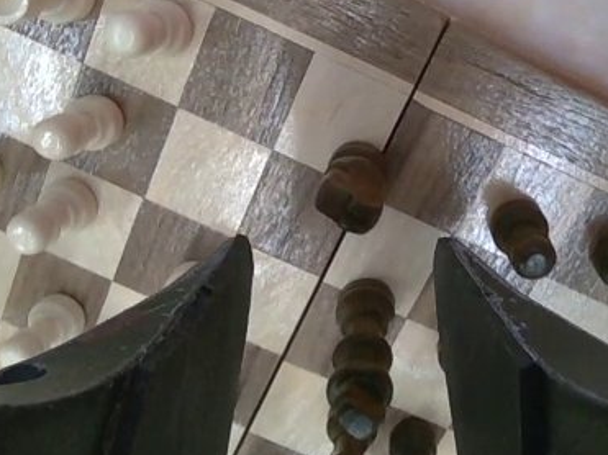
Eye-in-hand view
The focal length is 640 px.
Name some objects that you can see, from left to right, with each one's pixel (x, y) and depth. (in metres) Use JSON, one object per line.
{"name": "white chess piece", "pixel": [66, 205], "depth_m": 0.182}
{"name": "white chess piece", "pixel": [89, 123], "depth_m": 0.171}
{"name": "dark brown chess piece", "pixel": [351, 192], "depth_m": 0.150}
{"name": "dark brown chess piece", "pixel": [359, 391], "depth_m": 0.148}
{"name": "dark brown chess piece", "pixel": [518, 226], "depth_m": 0.171}

